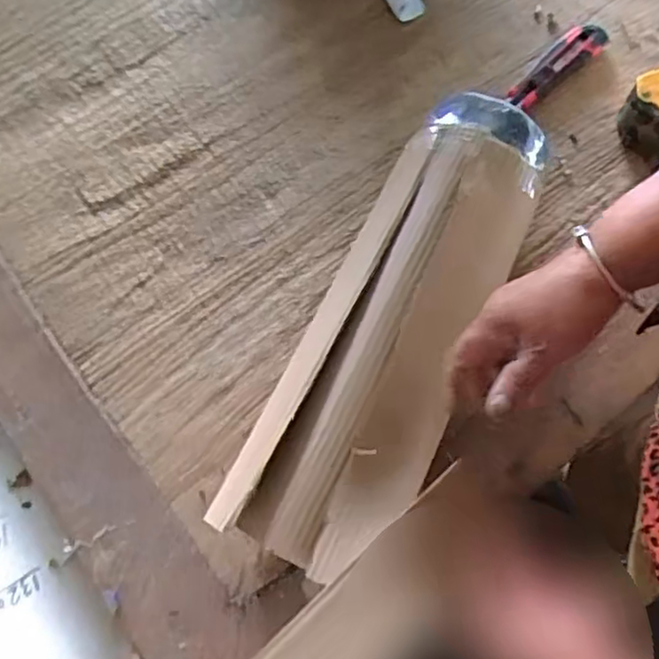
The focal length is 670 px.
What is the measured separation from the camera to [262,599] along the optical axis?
602mm

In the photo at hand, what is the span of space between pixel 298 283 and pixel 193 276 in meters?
0.106

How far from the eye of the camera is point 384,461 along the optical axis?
1.800 feet

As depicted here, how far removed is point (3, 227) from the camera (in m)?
0.707

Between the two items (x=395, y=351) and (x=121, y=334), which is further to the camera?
(x=121, y=334)

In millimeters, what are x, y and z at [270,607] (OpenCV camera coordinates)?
(-51, 240, 599)

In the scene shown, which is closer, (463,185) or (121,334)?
(463,185)

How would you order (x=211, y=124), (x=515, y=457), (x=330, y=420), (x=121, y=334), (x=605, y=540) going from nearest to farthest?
(x=330, y=420) < (x=515, y=457) < (x=121, y=334) < (x=211, y=124) < (x=605, y=540)

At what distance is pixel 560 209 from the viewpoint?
27.55 inches

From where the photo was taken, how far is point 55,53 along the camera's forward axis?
2.502 ft

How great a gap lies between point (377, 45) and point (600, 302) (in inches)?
20.17

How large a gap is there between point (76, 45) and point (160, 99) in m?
0.117

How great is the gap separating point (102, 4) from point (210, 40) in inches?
5.24

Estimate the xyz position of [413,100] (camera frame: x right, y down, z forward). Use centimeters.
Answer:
(9.6, -26.0, 75.3)

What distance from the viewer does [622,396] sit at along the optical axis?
2.099 ft

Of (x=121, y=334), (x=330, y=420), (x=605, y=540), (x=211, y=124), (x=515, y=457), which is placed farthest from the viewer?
(x=605, y=540)

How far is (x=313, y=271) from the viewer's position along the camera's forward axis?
692 mm

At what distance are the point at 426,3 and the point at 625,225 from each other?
0.502 meters

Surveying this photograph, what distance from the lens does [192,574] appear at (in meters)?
0.611

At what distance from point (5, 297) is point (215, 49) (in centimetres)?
35.2

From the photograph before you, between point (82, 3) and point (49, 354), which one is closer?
point (49, 354)

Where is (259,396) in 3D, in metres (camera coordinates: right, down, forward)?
(-0.066, 0.064, 0.652)

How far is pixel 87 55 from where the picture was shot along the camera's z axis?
0.766 metres
